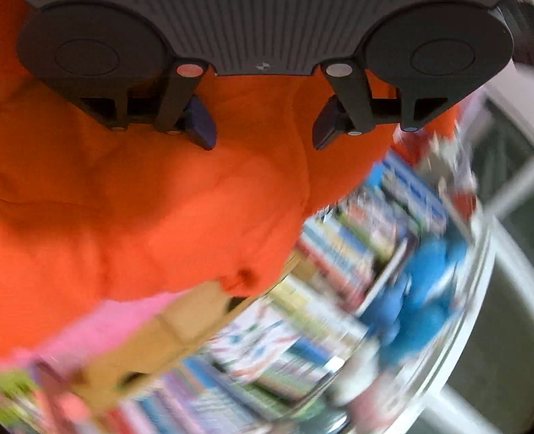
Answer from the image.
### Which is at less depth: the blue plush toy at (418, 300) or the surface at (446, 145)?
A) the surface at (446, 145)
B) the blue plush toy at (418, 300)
B) the blue plush toy at (418, 300)

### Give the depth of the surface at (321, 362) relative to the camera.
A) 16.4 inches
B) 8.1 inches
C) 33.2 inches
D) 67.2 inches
A) 16.4 inches

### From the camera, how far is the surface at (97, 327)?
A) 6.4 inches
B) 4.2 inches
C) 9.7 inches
C) 9.7 inches

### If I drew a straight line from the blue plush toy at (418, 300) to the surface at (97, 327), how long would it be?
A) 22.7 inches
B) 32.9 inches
A) 22.7 inches

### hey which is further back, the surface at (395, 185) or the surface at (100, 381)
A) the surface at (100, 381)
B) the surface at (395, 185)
B) the surface at (395, 185)

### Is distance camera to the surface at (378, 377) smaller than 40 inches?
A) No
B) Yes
B) Yes

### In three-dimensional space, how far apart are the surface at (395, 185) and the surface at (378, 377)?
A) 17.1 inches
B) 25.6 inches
A) 17.1 inches

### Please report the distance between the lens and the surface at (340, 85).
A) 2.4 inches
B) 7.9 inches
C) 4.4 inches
A) 2.4 inches

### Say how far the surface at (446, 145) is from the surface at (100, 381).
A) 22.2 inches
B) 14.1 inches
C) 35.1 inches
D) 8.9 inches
C) 35.1 inches

